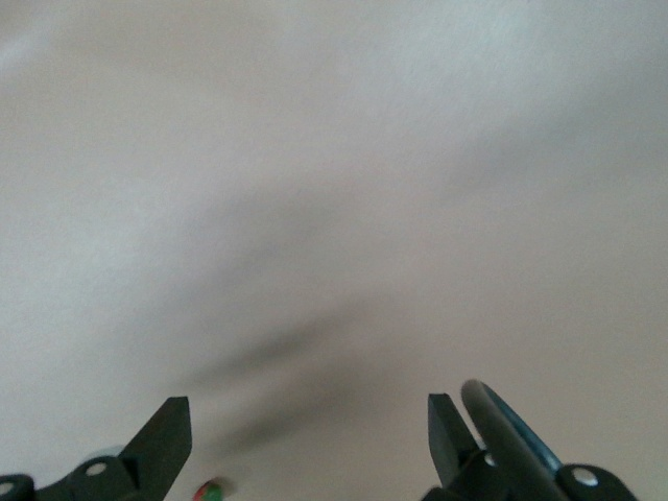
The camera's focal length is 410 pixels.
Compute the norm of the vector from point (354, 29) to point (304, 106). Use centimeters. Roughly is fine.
7 centimeters

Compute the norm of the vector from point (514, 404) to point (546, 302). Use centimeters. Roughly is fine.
12 centimeters

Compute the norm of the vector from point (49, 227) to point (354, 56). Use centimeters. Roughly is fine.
33 centimeters

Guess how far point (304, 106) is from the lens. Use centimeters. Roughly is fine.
35 centimeters

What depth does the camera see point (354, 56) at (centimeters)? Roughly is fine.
34 centimeters

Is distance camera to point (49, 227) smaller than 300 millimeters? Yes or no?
No

